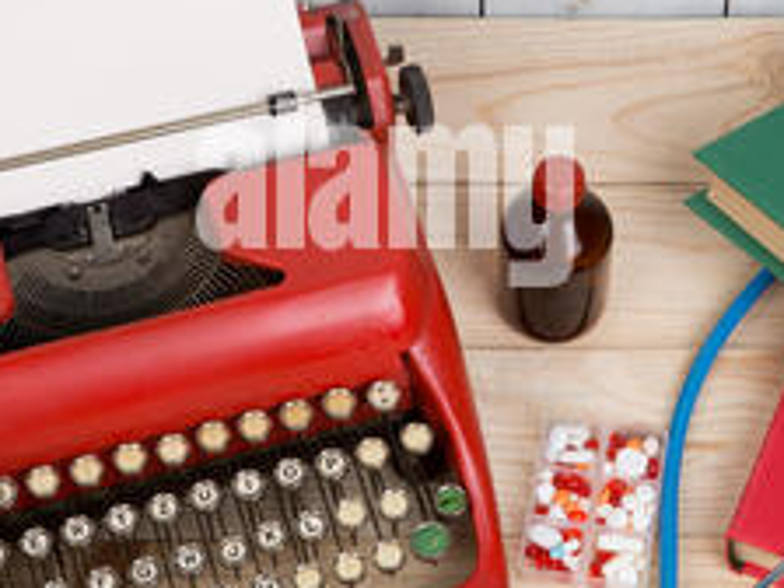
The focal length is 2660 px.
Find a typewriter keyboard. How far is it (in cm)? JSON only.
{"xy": [173, 551], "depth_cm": 113.2}
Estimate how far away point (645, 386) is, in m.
1.179
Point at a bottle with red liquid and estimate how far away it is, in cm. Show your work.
Pixel: (558, 253)
Edges: (551, 341), (561, 159)
Apparent size = √((561 − 551)² + (341 − 159)²) = 182 px
True size ≈ 8.0 cm
Depth = focal length × true size ÷ apparent size = 2660 × 8.0 ÷ 182 = 116.9 cm
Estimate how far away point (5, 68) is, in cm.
111.9
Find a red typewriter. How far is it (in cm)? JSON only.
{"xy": [148, 428], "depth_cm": 111.3}
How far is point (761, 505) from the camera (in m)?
1.118
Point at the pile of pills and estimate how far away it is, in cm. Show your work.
Pixel: (593, 505)
Edges: (575, 582), (614, 428)
Apparent size = √((614 − 575)² + (582 − 428)²) = 159 px
True size ≈ 6.8 cm
Depth = focal length × true size ÷ apparent size = 2660 × 6.8 ÷ 159 = 113.8 cm
